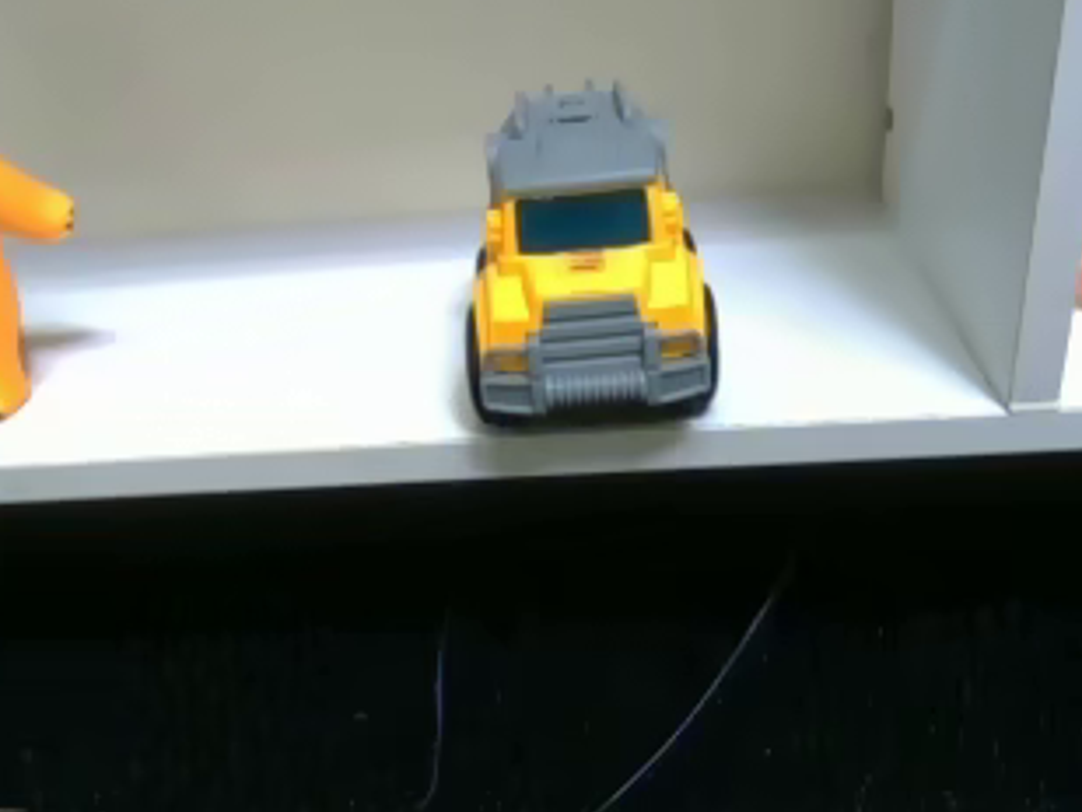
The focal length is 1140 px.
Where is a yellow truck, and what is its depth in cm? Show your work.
Pixel: (590, 330)
Edge pixels: (479, 259), (695, 247)
Size in pixels = sqrt((695 - 479)^2 + (259 - 247)^2) = 216 px
Real size ≈ 5.3 cm
Distance = focal length * real size / size in pixels = 1140 * 5.3 / 216 = 28.0 cm
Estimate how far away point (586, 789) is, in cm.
31.8
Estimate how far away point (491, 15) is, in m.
0.42
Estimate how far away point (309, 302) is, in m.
0.39
